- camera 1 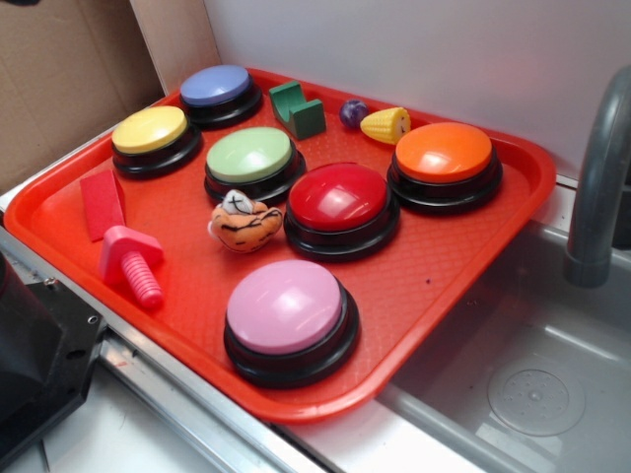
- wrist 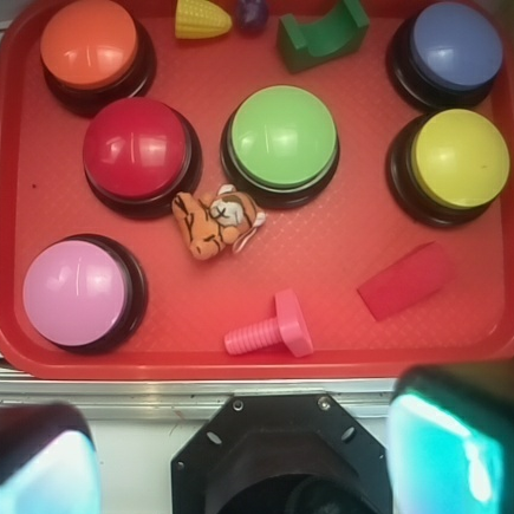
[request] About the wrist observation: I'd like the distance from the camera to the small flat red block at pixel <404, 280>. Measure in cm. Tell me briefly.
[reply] The depth is 27.9 centimeters.
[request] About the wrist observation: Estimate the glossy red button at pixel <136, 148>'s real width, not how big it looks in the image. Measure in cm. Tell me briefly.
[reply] About 7.3 centimeters.
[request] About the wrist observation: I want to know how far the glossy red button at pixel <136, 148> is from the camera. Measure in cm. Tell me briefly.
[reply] Depth: 25.4 centimeters.
